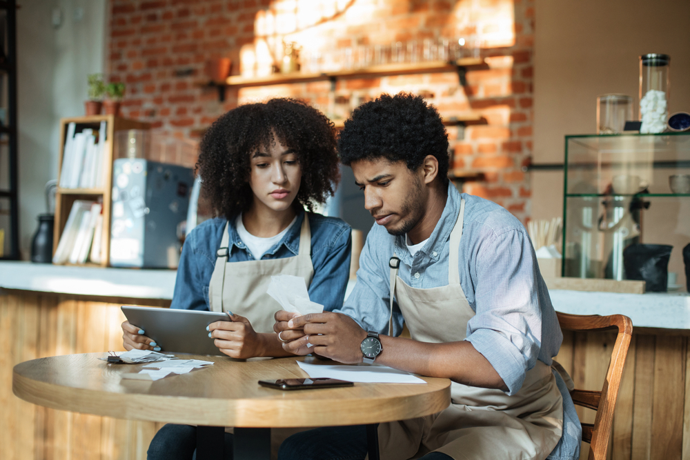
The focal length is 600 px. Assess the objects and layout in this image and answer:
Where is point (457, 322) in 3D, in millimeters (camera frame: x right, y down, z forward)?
(244, 201, 1308)

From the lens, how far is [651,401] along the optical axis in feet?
5.53

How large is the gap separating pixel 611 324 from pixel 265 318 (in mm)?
861

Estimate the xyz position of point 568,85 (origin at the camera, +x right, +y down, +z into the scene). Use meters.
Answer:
(1.41, -0.91, 3.79)

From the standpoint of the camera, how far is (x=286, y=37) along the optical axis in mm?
4387

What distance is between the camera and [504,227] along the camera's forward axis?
1.21 meters

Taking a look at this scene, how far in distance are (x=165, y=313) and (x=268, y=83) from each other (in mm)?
3382

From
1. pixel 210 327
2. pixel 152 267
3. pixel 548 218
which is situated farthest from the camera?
pixel 548 218

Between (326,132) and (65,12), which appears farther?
(65,12)

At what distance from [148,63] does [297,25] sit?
1.26 meters

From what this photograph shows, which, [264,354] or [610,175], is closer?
[264,354]

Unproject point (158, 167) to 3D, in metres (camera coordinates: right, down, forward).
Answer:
(-0.75, -0.25, 2.40)

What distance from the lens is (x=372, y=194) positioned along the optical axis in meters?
1.31

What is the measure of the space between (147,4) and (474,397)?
442 centimetres

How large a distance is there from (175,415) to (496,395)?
706mm

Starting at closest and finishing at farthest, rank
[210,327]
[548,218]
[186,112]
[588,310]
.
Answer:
1. [210,327]
2. [588,310]
3. [548,218]
4. [186,112]

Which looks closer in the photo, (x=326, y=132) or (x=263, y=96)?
(x=326, y=132)

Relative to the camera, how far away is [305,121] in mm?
1783

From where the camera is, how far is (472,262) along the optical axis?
4.14 feet

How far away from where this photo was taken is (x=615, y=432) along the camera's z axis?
5.63 feet

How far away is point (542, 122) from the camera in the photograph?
381 cm

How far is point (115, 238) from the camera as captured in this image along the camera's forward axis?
2381 millimetres

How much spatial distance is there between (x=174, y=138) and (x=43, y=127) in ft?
6.73
